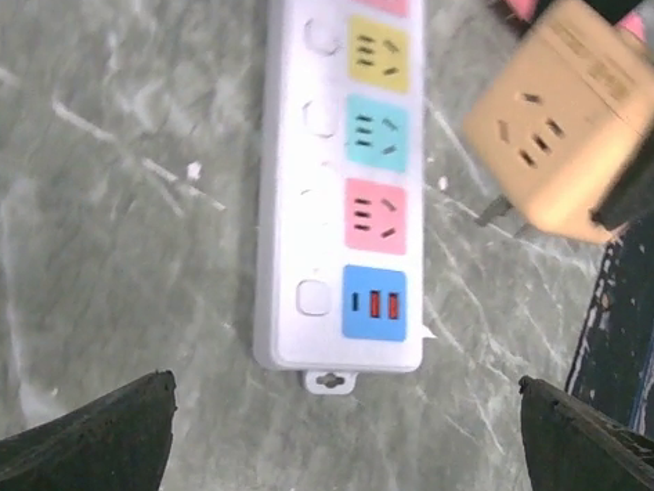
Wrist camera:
Would packing the plug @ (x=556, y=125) away shrink the tally of items left of the gripper in the camera's view?

No.

The plug lands on which side, left or right, if the image is flipped side-to-side?

Left.

If the two objects were slid sideways until they lined up along the camera's line of sight, which would be blocked from view, the plug or the power strip?

The power strip.

If your eyes travel up the frame, which of the power strip or the plug is the final one they meet?

The plug.

